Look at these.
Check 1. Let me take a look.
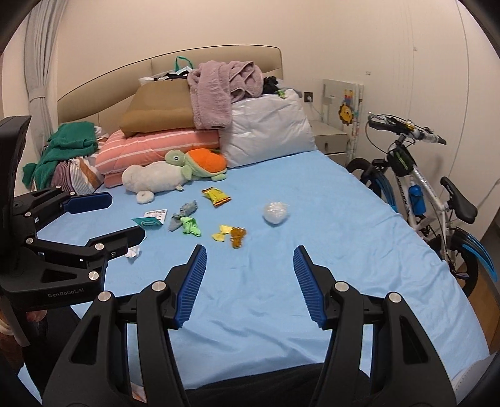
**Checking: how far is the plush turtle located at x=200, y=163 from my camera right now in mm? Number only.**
730

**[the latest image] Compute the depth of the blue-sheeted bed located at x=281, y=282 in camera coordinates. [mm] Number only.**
401

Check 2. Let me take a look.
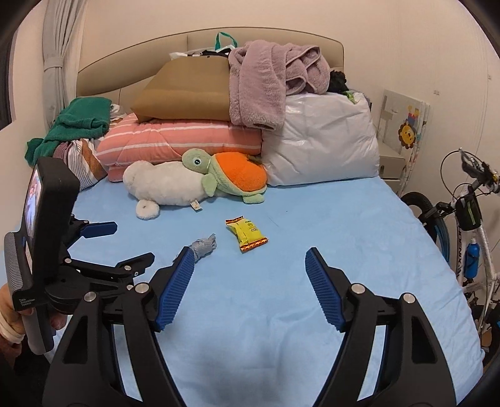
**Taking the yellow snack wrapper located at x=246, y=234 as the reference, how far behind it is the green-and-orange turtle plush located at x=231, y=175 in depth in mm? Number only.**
94

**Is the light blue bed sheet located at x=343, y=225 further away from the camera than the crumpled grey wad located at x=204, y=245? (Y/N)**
Y

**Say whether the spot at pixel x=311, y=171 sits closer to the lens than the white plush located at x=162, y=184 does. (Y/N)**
N

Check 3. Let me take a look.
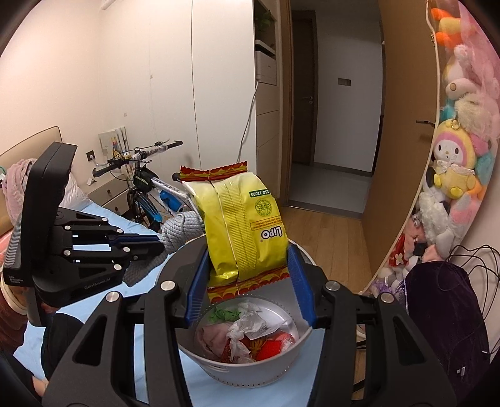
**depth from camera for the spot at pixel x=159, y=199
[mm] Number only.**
1109

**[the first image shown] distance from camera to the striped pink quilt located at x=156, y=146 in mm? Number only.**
738

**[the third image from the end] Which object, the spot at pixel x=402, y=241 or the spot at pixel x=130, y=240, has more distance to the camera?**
spot at pixel x=402, y=241

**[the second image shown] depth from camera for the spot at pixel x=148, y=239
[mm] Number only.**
420

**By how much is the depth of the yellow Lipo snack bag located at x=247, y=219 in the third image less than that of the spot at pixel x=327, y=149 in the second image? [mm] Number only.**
441

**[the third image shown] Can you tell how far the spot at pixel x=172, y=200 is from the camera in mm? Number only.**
1091

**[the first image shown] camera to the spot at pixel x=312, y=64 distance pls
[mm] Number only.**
1233

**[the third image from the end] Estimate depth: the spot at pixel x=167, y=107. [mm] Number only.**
722

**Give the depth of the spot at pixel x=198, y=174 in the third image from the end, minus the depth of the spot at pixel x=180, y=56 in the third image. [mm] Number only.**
-159

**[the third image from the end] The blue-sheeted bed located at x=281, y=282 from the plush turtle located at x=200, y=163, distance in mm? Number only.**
537

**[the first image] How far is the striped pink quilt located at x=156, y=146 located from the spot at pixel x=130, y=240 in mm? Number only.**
728

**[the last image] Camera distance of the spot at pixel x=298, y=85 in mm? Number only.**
2220

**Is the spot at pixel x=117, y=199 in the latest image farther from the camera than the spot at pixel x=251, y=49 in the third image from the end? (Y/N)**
Y

